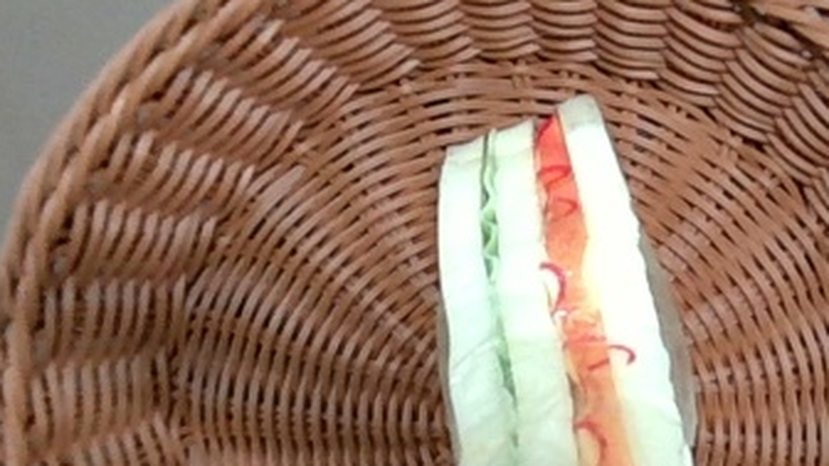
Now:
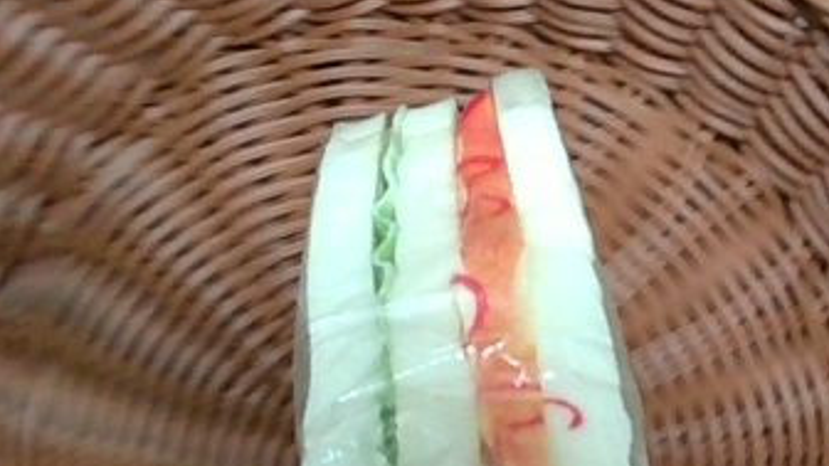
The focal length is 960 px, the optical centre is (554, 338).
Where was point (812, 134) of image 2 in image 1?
[819, 136]
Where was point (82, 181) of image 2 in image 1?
[250, 202]
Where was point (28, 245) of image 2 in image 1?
[209, 255]
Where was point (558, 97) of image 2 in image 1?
[617, 116]
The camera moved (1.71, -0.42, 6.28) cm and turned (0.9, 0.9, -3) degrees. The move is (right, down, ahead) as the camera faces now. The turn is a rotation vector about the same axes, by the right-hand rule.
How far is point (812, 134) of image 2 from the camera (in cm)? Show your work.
Same point in image 1: (819, 136)
Lens distortion: small
Corrected for the turn = (819, 136) rotated by (-0.9, -0.9, 3) degrees = (812, 166)
Parallax in y = 166 − 134 = 32 px
Pixels from centre = 166 − 338 = -172 px
Depth = (focal length × move down − pixels from centre × move ahead) / parallax = (960 × (-0.42) − (-172) × 6.28) / 32 = (-403.2 − (-1080.16)) / 32 = 676.96 / 32 = 21.2 cm
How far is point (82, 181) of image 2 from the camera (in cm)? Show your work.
Same point in image 1: (250, 202)
Lens distortion: small
Corrected for the turn = (250, 202) rotated by (-0.9, -0.9, 3) degrees = (241, 201)
Parallax in x = 241 − 82 = 159 px
Pixels from centre = 241 − 554 = -313 px
Depth = (focal length × move right − pixels from centre × move ahead) / parallax = (960 × 1.71 − (-313) × 6.28) / 159 = (1641.6 − (-1965.64)) / 159 = 3607.24 / 159 = 22.7 cm
